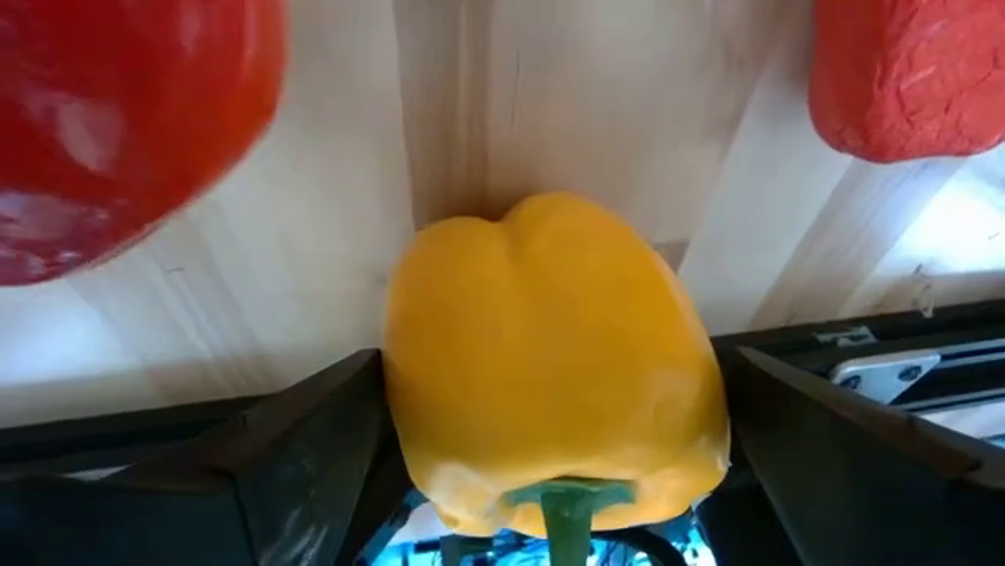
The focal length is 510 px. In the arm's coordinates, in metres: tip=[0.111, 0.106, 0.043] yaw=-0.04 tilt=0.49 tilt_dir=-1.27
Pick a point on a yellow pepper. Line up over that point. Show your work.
Yellow pepper: pixel (553, 362)
Going straight down, the gripper lands at: (559, 373)
Gap right in the picture ≈ -0.006 m
Gap up in the picture ≈ 0.024 m
Picture right, in the arm's axes = (cos(yaw), sin(yaw)) = (cos(-0.04), sin(-0.04)) = (0.999, -0.040)
Picture up, in the arm's axes = (-sin(yaw), cos(yaw)) = (0.040, 0.999)
Move = gap right × picture right + gap up × picture up = -0.006 × (0.999, -0.040) + 0.024 × (0.040, 0.999) = (-0.005, 0.024) m
Target = tip + move = (0.111, 0.106) + (-0.005, 0.024) = (0.106, 0.130) m
Length of the move = √((-0.005)² + 0.024²) = 0.025 m
Lined up to begin with (within 0.02 m)? 0.025 ≥ 0.02, so no
